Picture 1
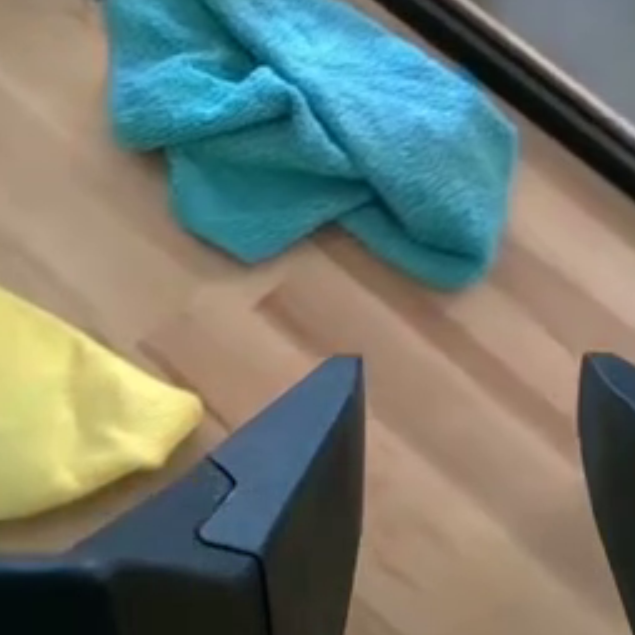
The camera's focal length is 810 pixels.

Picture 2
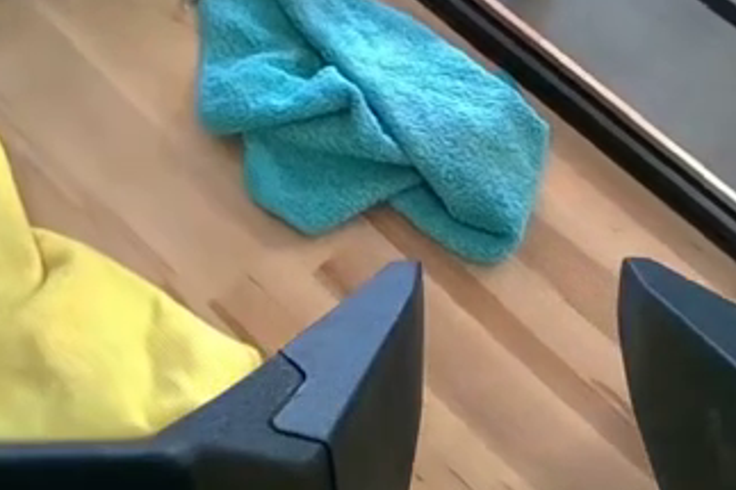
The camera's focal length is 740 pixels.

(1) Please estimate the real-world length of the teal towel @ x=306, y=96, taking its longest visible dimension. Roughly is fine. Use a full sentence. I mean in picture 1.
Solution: The actual length of the teal towel @ x=306, y=96 is close to 9 inches.
